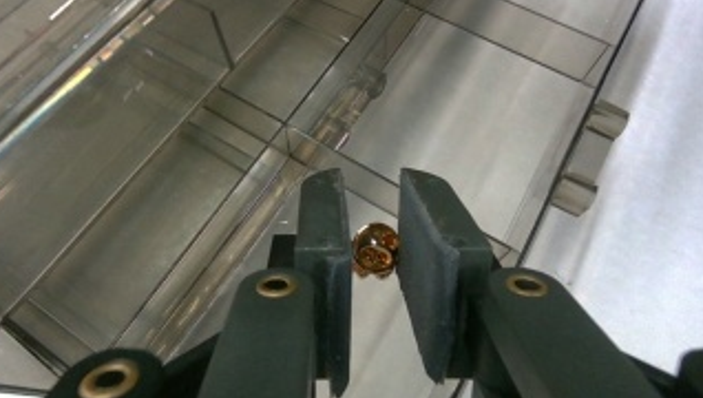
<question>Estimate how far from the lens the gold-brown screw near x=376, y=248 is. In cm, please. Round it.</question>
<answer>Its depth is about 10cm.</answer>
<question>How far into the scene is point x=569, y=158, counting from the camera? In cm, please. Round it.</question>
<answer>Looks like 13cm.</answer>
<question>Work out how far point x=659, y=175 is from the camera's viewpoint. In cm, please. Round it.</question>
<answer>Maybe 18cm.</answer>
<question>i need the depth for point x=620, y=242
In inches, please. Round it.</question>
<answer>7in, roughly.</answer>
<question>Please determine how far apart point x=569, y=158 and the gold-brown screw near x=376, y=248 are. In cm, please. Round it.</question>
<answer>Roughly 6cm.</answer>
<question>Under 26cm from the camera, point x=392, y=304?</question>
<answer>Yes.</answer>
